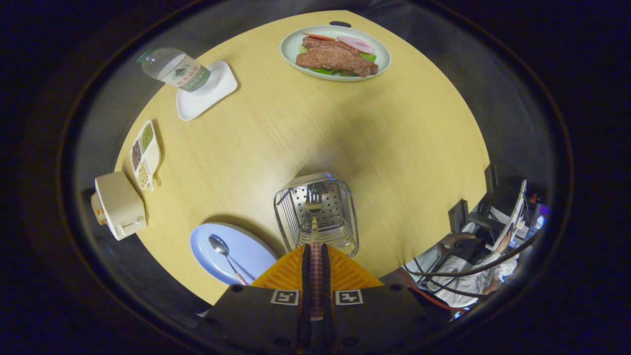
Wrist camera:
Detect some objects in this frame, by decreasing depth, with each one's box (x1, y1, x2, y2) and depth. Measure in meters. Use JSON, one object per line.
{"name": "blue oval plate", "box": [190, 223, 277, 285], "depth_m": 0.267}
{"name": "metal spoon", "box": [209, 235, 248, 285], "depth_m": 0.254}

